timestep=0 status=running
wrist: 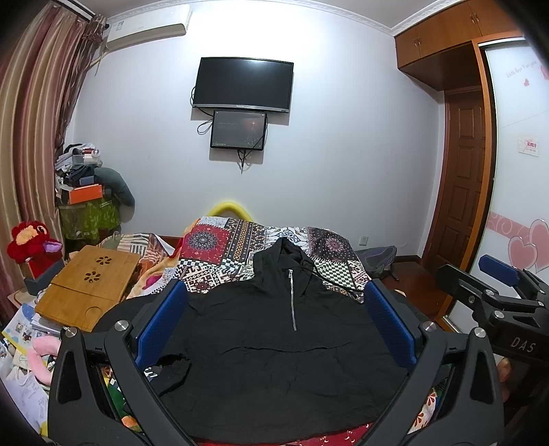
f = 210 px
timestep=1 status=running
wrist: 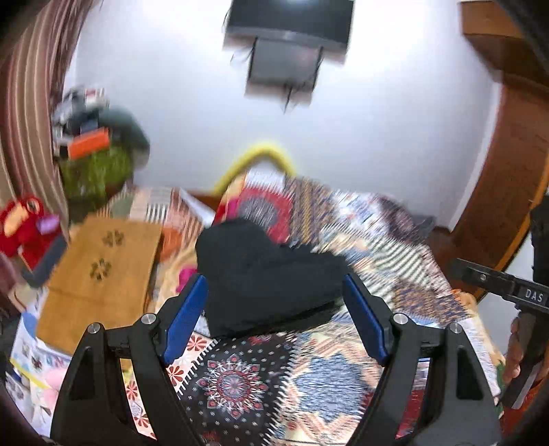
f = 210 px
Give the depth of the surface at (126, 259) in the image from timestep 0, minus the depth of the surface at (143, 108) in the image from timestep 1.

-325 millimetres.

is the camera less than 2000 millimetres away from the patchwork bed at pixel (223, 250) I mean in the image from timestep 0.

Yes.

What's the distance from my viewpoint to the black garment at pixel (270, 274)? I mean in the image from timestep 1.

361 millimetres.

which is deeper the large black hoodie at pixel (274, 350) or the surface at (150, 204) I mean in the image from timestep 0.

The surface at (150, 204).

